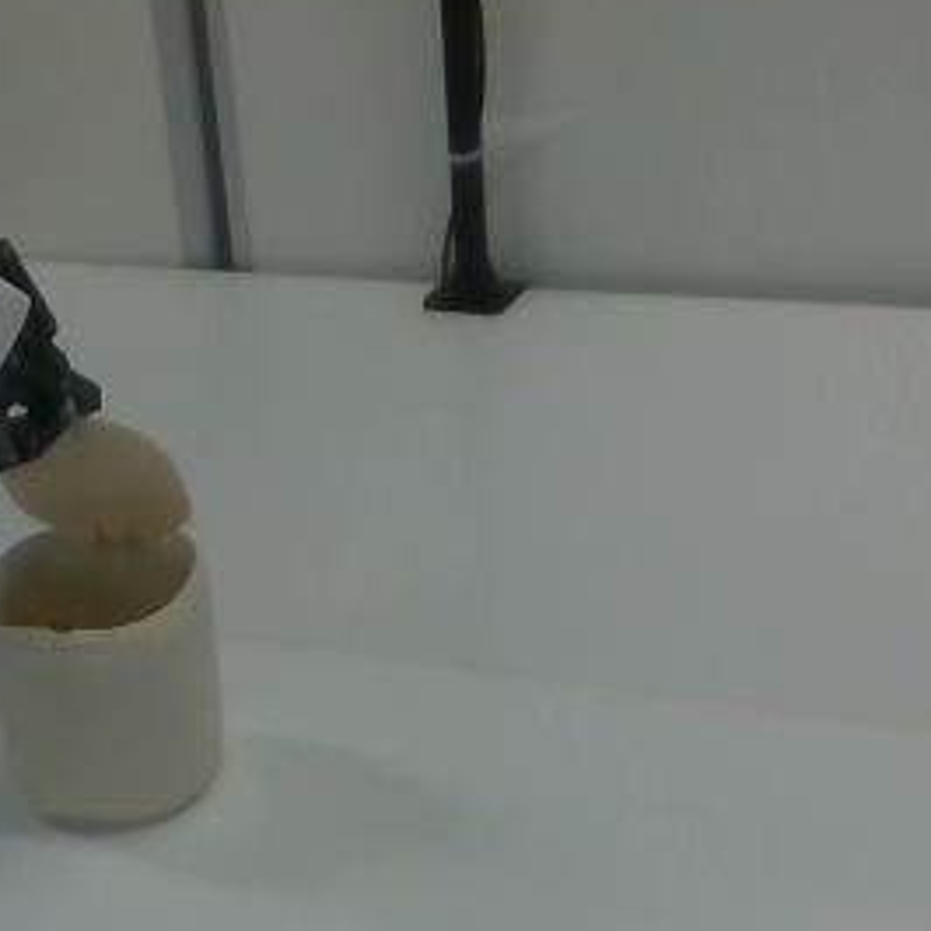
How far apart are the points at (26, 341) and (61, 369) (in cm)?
3.6
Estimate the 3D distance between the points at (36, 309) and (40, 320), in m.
0.006
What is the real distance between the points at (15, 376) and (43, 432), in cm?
3.2
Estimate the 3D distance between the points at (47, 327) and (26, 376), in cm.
5.5
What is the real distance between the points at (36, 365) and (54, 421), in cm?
3.1
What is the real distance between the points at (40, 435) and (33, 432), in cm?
0.6
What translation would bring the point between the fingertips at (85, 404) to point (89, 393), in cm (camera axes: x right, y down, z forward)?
0.3, -0.3, -1.8
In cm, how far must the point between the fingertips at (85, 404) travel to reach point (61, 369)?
4.6
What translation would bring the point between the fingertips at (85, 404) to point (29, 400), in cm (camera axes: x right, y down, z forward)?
-2.9, 0.5, -4.4
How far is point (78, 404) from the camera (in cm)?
116.8
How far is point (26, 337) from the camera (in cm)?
111.4
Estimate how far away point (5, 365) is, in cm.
109.1
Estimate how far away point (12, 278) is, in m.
1.13
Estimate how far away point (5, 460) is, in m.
1.10
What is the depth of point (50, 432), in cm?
111.8
